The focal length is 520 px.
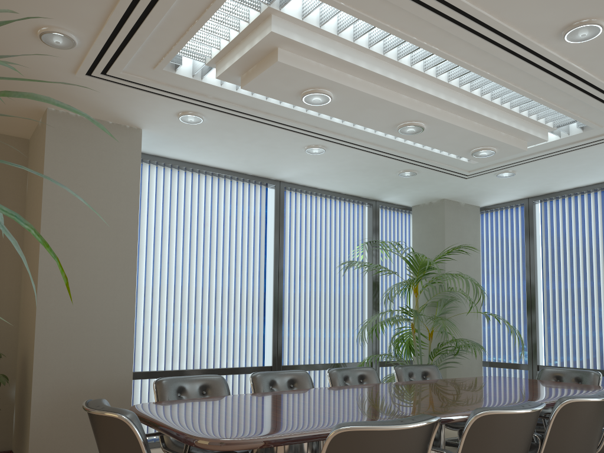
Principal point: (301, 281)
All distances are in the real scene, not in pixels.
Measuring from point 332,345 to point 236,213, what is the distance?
7.04 ft

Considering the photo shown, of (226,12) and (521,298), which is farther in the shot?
(521,298)

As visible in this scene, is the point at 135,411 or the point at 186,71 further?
the point at 186,71

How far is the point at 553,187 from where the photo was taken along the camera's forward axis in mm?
6559

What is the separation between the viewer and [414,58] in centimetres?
354

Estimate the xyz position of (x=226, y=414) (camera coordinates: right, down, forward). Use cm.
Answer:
(-43, 77, 300)

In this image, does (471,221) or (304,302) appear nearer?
(304,302)

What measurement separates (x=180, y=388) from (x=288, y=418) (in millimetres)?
1423

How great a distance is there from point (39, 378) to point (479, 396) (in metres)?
3.45

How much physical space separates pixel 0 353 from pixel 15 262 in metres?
0.97

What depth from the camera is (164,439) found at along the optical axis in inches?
148

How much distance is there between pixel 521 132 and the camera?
176 inches

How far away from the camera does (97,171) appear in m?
4.50

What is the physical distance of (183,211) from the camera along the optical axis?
5.77 m

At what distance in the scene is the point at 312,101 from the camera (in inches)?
142

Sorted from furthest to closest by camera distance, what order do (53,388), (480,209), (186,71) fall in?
(480,209)
(53,388)
(186,71)

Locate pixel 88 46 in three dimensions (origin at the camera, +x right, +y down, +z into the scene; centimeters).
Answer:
(-138, -151, 335)

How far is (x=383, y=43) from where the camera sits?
341 cm

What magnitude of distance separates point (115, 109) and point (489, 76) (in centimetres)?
295

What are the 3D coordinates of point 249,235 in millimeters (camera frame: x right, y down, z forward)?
(-631, -552, 6214)

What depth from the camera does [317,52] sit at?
10.5 ft

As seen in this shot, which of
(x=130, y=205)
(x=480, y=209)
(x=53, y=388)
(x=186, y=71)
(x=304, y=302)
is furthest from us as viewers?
(x=480, y=209)

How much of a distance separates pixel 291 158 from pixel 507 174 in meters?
2.50
